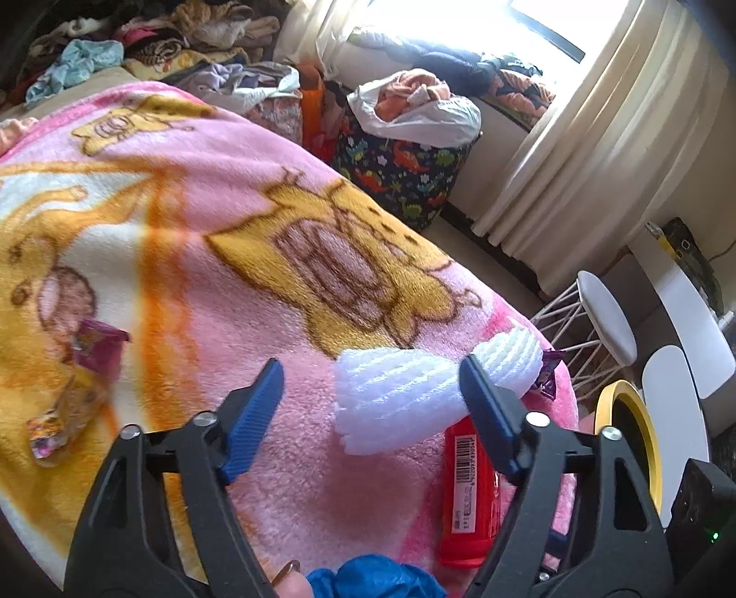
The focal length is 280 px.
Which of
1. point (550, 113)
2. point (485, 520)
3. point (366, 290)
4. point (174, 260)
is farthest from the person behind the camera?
point (550, 113)

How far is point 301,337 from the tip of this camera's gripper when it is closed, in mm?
49

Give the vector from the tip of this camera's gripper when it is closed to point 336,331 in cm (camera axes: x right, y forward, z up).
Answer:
(-1.9, 4.3, 1.1)

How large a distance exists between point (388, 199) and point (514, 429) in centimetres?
105.1

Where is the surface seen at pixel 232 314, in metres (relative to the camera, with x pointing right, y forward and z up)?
(-0.076, 0.145, -0.012)

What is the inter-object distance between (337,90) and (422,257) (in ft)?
4.650

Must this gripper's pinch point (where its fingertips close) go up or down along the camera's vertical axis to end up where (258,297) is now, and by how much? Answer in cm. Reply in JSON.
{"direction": "up", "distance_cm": 3.2}

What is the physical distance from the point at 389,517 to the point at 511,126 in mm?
1366

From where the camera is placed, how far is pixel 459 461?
0.126 m

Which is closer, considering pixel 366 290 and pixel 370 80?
pixel 366 290

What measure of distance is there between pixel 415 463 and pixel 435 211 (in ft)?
3.689

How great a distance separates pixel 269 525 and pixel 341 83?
5.565ft

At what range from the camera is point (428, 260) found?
0.253m

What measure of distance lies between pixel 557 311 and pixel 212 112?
0.986 meters

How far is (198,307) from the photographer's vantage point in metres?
0.138

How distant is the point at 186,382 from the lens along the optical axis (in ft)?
0.365

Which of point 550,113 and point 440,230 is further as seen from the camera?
point 440,230

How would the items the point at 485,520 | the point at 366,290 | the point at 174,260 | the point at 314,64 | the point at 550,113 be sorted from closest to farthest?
the point at 485,520 → the point at 174,260 → the point at 366,290 → the point at 550,113 → the point at 314,64

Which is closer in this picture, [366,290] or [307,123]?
[366,290]

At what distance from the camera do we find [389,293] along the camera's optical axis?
8.05 inches

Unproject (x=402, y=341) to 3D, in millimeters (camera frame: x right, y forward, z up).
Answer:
(24, 193, -34)

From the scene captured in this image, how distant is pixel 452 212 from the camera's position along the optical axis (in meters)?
1.336

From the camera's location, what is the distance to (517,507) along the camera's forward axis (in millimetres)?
42

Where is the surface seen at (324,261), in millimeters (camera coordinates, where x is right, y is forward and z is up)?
(-30, 191, 21)

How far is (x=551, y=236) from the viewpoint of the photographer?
1.099m

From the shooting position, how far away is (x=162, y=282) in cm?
13.4

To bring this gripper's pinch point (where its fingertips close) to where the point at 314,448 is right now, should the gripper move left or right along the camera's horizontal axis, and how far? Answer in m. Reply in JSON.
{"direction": "left", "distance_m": 0.026}
